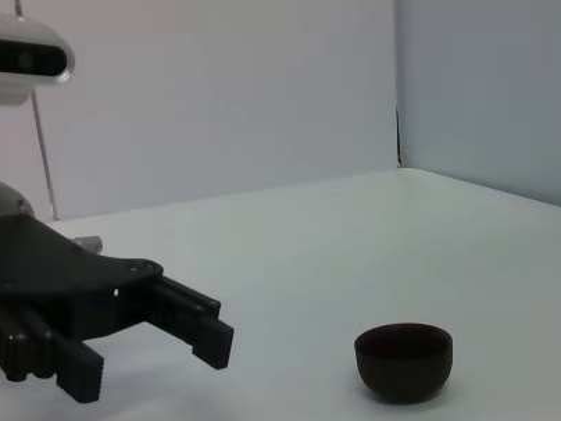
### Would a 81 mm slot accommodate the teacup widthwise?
Yes

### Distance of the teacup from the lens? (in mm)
414

